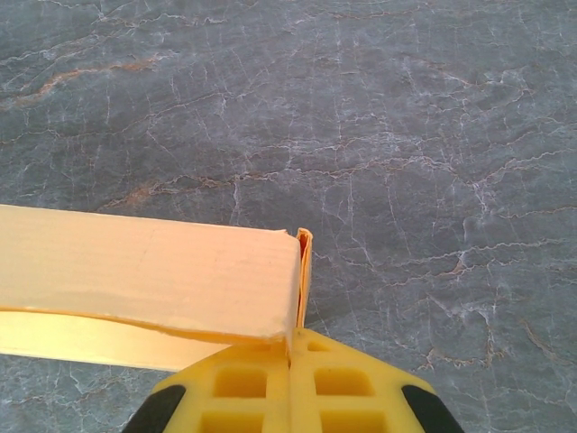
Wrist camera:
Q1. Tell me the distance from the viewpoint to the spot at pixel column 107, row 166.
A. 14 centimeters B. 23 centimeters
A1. B

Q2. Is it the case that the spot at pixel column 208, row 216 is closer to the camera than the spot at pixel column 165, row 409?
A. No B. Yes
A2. A

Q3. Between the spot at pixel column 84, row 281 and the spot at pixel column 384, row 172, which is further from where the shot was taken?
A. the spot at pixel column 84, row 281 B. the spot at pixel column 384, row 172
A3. B

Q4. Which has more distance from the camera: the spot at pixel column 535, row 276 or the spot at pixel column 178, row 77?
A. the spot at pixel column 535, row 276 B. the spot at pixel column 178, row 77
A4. B

